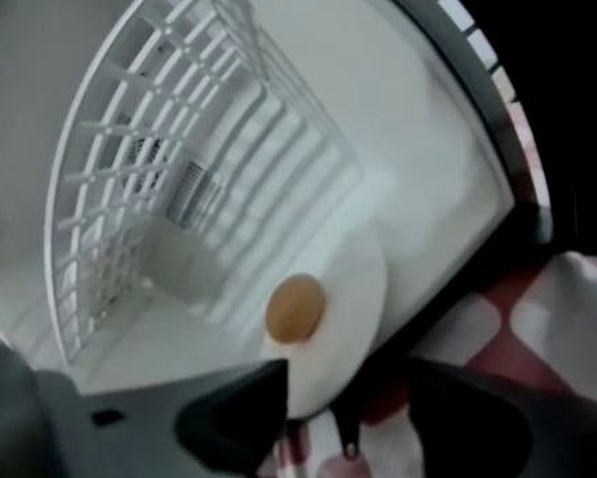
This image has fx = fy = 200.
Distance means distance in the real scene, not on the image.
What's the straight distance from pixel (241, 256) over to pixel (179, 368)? 18 cm
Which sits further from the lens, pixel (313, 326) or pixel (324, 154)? pixel (324, 154)
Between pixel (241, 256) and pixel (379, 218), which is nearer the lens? pixel (379, 218)
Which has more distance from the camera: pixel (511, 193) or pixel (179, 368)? pixel (179, 368)
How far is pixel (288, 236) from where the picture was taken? 29 cm
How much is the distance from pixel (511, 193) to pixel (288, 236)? 25 cm
